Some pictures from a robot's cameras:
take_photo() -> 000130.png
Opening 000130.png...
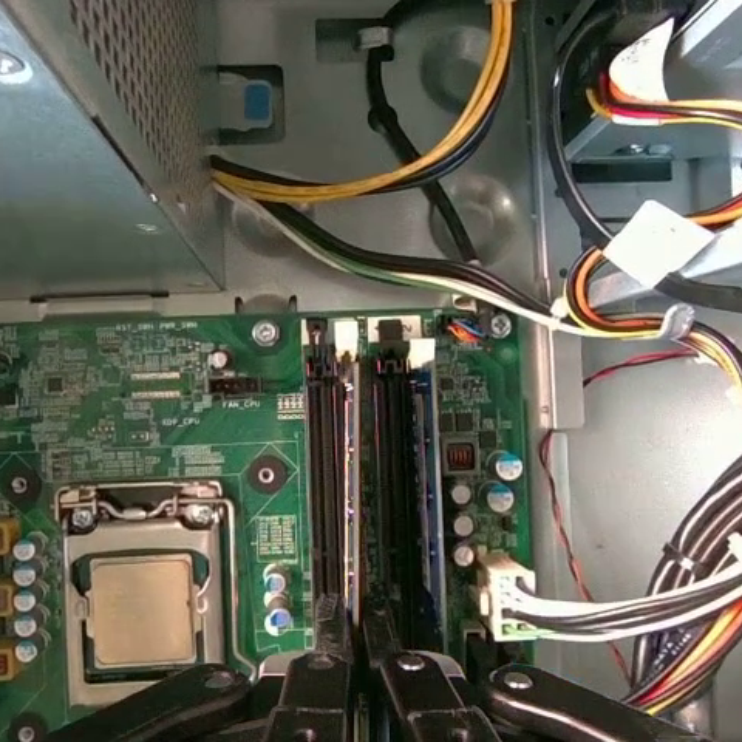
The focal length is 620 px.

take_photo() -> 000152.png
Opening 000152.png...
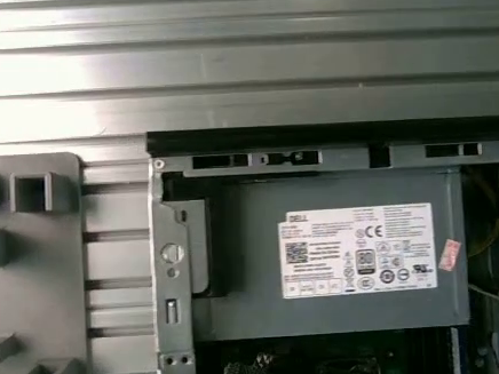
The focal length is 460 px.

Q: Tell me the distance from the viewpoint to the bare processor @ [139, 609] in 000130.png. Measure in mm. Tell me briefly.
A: 181 mm.
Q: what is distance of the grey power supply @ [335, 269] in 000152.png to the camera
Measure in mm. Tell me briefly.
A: Its depth is about 224 mm.
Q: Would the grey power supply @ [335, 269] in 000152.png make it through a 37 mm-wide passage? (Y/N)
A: N.
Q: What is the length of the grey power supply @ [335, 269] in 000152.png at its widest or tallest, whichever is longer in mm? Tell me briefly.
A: 125 mm or so.
